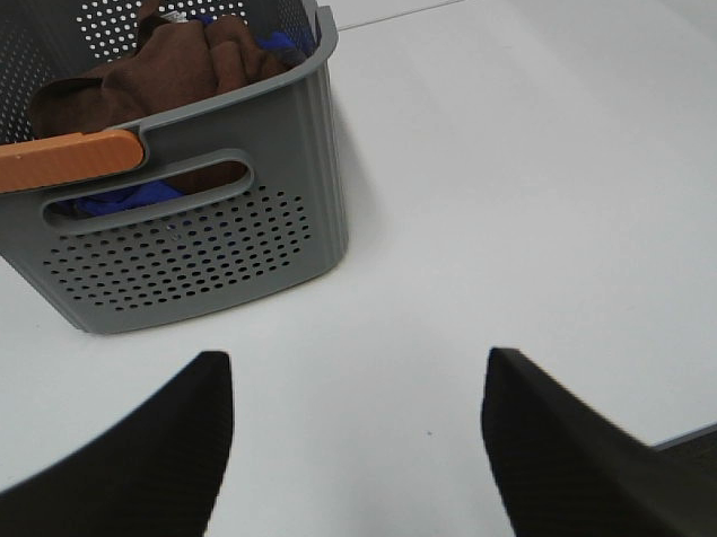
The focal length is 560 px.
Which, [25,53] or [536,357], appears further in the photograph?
[25,53]

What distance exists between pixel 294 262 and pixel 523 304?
175 mm

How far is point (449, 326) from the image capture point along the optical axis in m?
0.415

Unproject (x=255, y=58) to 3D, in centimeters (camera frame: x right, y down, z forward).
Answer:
(-7.9, -16.2, 42.4)

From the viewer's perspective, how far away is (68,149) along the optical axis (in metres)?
0.279

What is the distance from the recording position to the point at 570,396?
97 millimetres

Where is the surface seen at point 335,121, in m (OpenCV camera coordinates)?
(-0.024, -0.155, 0.580)

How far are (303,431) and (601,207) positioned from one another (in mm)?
305

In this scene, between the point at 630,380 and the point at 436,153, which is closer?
the point at 630,380

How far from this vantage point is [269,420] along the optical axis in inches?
15.15

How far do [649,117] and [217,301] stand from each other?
43.6cm

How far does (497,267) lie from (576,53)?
319 millimetres

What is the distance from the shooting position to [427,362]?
15.73 inches

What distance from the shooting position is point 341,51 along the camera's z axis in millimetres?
662

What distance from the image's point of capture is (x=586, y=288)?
424 millimetres

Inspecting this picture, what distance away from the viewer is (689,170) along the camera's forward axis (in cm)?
48.7

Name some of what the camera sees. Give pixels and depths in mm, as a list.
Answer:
- basket (199,255): 380 mm
- towel (167,65): 412 mm

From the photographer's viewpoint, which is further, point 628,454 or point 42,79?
point 42,79
